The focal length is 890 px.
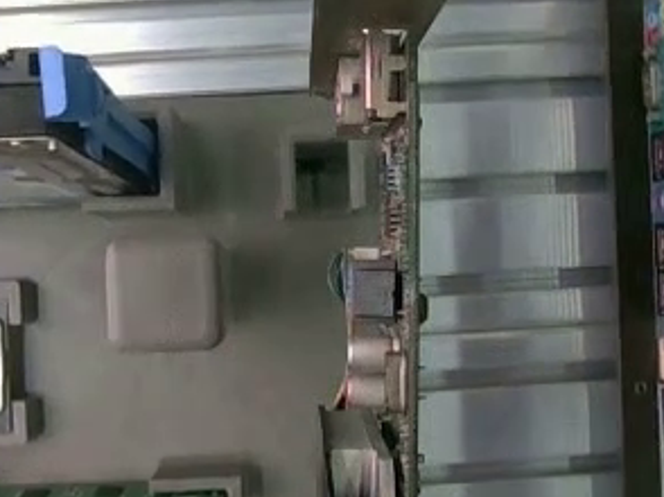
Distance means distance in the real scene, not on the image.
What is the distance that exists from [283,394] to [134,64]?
14.9 centimetres

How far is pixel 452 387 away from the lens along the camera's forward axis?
37.3 cm

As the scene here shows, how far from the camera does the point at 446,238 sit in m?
0.374

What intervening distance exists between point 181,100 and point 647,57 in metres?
0.186

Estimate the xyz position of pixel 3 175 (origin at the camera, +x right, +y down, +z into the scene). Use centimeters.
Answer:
(-9.8, -2.2, 26.6)

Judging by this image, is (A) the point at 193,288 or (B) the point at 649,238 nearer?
(A) the point at 193,288

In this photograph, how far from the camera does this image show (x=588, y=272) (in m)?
0.375

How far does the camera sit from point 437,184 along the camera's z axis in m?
0.374

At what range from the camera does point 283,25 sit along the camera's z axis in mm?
374

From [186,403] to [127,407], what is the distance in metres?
0.024

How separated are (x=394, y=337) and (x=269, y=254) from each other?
222 millimetres

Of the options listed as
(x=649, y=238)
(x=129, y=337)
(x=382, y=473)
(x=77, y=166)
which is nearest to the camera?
(x=382, y=473)

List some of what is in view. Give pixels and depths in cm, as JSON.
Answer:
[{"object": "grey holder", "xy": [217, 464], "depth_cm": 36.2}, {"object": "gpu", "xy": [367, 484], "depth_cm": 13.6}]

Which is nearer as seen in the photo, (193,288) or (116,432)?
(193,288)

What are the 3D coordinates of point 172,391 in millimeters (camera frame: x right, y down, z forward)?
(-66, 59, 363)

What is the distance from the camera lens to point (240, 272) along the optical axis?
366 mm

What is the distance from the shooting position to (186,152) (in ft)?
1.176

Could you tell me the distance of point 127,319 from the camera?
0.222m
